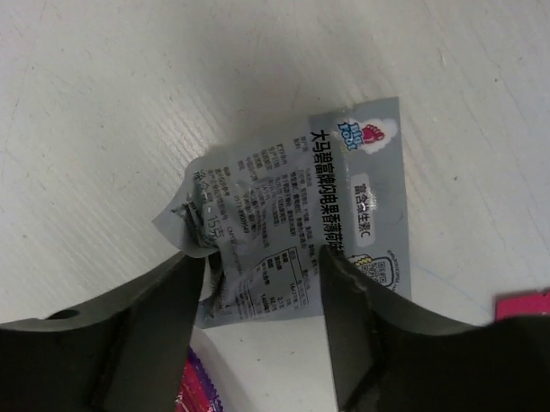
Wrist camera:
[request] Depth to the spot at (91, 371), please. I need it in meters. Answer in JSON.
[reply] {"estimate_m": 0.060}
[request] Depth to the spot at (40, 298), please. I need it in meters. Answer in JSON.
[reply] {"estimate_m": 0.169}
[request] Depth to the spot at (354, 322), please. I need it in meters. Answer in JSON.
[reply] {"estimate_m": 0.086}
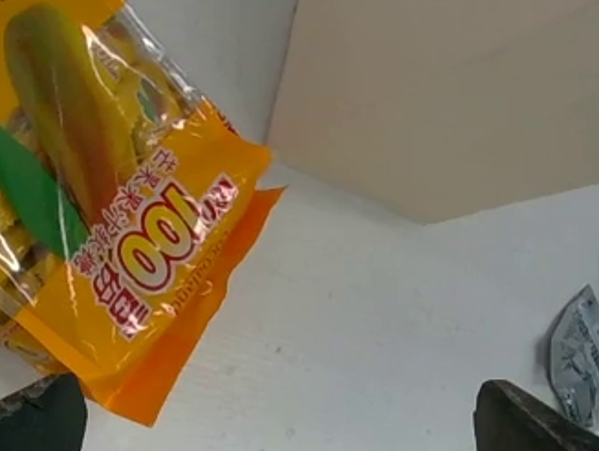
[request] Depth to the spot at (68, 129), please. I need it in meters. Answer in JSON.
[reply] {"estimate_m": 0.281}
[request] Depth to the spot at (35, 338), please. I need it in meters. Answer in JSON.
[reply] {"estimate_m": 0.260}
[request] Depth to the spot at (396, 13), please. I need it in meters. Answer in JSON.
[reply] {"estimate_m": 0.346}
